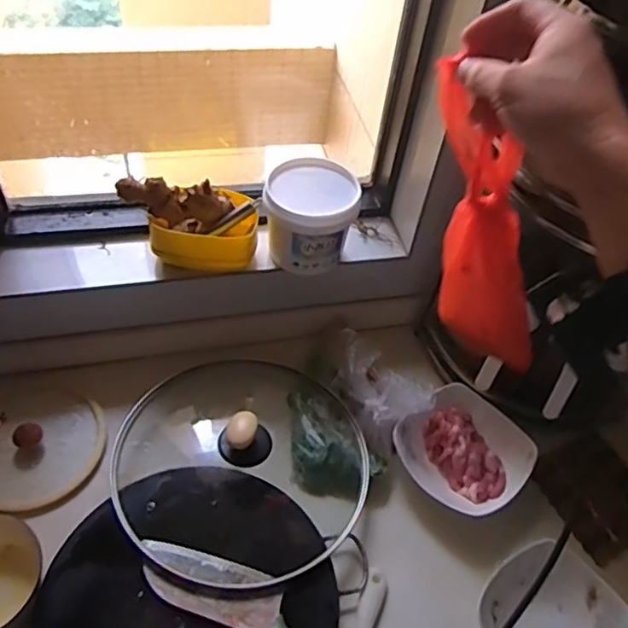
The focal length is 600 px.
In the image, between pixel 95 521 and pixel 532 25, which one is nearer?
pixel 532 25

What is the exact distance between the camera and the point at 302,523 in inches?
30.13

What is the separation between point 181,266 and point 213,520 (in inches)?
13.49

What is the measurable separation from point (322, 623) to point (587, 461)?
44.9 cm

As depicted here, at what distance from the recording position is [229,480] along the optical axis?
0.756 m

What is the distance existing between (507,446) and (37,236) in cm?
71.7

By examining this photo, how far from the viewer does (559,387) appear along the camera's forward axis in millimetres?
787

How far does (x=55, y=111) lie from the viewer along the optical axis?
760 mm

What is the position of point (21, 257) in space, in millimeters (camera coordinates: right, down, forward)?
(-401, -78, 821)

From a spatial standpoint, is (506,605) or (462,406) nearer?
(506,605)

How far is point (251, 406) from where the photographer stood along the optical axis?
90.0 centimetres

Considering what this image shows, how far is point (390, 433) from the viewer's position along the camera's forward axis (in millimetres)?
817

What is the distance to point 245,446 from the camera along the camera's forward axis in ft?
2.354

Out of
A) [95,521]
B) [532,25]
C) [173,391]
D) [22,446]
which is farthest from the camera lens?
[173,391]

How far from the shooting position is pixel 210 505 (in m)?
0.744

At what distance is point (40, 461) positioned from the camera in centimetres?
78.4

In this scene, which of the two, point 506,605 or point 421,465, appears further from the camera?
point 421,465

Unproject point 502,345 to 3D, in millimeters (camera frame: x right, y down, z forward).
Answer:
(163, 28, 519)

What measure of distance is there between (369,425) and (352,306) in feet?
0.750

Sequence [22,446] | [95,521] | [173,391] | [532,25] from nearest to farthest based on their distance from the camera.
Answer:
[532,25]
[95,521]
[22,446]
[173,391]

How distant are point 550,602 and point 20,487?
26.36 inches

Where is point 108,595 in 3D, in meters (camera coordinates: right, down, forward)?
(-0.224, 0.307, 0.652)

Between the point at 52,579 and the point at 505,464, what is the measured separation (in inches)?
22.74
